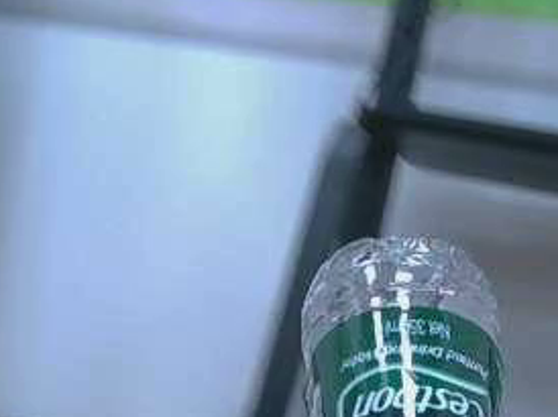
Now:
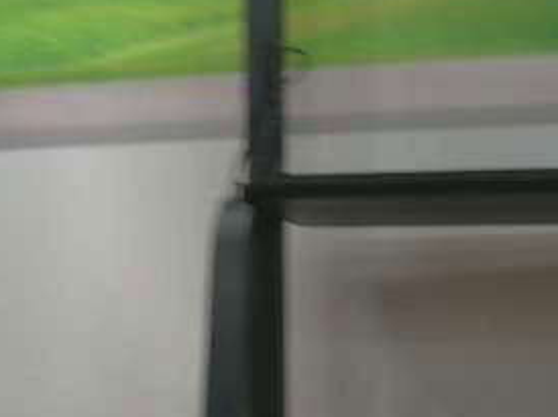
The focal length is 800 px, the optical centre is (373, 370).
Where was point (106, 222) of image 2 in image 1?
[232, 127]
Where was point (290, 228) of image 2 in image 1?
[402, 164]
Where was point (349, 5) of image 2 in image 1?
out of view
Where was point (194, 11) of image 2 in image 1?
out of view
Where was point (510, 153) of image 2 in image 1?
out of view
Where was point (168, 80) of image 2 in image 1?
out of view
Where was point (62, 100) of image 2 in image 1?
[216, 1]
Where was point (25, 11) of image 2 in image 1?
out of view
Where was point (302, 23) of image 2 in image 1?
out of view
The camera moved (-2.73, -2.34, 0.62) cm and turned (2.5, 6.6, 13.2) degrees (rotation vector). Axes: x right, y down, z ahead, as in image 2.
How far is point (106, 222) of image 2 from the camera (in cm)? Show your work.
Match in image 1: (232, 127)
Lens distortion: small
With the camera's turn undone = (232, 127) rotated by (-2.5, -6.6, -13.2) degrees = (88, 207)
Parallax in x = 88 − 106 = -18 px
Pixels from centre = 88 − 373 = -285 px
Depth = (focal length × move right − pixels from centre × move ahead) / parallax = (800 × (-2.73) − (-285) × 0.62) / (-18) = (-2184 − (-176.7)) / (-18) = -2007.3 / (-18) = 111.5 cm
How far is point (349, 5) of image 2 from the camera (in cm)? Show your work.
Match in image 1: out of view, so can't triangulate
Depth by eye ≈ 101.9 cm
